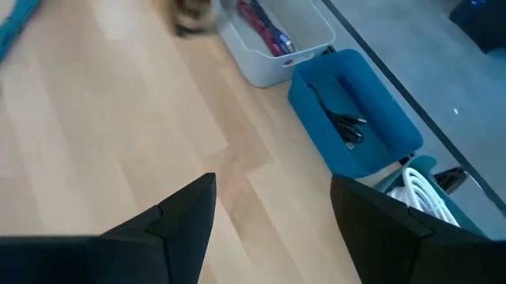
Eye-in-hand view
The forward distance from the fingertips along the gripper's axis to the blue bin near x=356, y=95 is 34.3 cm.
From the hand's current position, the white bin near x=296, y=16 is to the right.
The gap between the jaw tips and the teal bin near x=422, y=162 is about 32.1 cm.
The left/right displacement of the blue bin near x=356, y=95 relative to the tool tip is 16.8 cm to the right.
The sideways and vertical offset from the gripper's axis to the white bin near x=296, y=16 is 6.6 cm to the right and 10.1 cm up.
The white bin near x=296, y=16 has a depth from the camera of 44.6 cm.
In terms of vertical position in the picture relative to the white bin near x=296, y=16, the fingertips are further down.
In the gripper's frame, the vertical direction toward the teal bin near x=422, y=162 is down.
